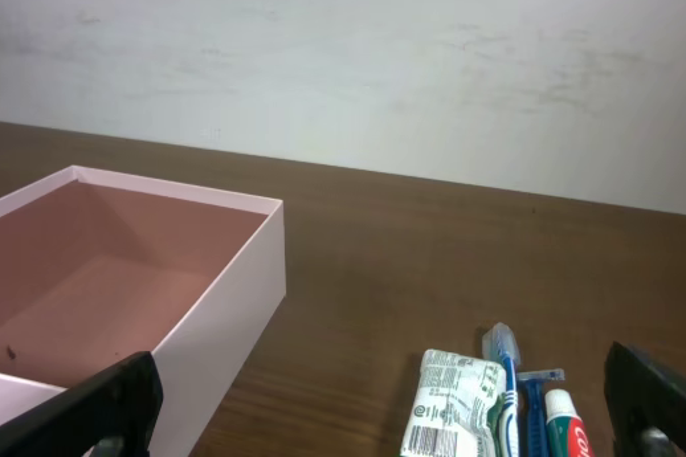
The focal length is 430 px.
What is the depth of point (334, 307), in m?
0.368
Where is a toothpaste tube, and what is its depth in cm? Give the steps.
Pixel: (564, 425)
Opposite edges: (546, 426), (582, 421)
Size in the image = √((582 − 546)² + (426 − 421)²) = 36 px
Actual size ≈ 2.1 cm
Distance from the camera = focal length × actual size ÷ size in the image = 430 × 2.1 ÷ 36 = 25.1 cm
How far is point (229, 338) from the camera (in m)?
0.286
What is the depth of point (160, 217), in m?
0.366
